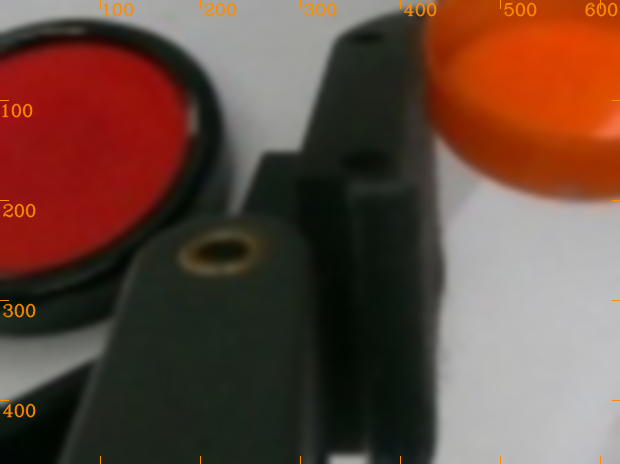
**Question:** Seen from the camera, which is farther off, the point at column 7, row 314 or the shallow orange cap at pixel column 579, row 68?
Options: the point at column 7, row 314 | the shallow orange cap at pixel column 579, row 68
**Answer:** the point at column 7, row 314

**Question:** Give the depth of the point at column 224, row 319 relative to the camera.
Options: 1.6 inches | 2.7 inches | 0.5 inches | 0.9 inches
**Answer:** 2.7 inches

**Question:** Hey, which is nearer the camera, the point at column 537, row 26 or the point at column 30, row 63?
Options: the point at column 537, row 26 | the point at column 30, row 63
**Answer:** the point at column 537, row 26

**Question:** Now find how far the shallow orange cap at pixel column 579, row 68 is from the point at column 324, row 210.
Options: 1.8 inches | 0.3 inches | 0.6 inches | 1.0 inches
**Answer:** 1.0 inches

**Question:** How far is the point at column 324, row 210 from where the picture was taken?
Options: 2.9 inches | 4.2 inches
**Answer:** 2.9 inches

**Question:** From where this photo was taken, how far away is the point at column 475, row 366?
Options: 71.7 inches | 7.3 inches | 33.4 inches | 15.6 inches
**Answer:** 7.3 inches

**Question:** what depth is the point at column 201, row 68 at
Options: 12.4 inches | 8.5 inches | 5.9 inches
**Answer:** 8.5 inches

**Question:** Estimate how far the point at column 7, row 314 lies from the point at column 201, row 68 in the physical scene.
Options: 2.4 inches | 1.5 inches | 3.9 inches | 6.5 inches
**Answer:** 2.4 inches

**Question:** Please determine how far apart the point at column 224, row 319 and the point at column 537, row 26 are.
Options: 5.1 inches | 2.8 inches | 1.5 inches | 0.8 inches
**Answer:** 1.5 inches

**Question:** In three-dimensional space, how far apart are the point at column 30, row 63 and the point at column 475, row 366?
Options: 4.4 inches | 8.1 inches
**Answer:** 4.4 inches

